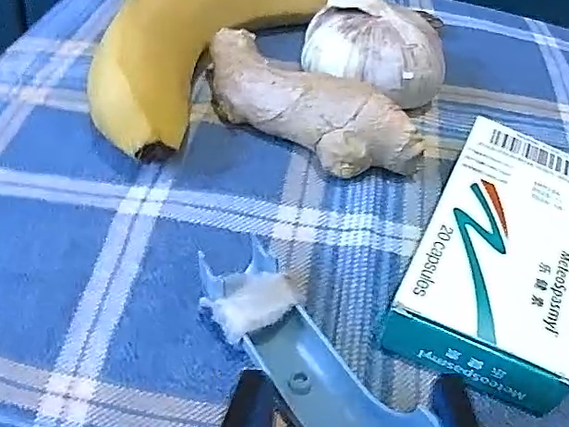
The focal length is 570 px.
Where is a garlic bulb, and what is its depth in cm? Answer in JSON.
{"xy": [374, 46], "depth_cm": 19.3}
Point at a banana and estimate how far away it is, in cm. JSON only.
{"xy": [175, 33], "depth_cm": 18.6}
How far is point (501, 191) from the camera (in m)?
0.166
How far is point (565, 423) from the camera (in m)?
0.140
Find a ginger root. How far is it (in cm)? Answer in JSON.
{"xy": [314, 112], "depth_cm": 18.0}
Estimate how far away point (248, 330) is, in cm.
13.1
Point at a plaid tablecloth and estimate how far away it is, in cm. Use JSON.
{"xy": [0, 347], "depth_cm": 12.7}
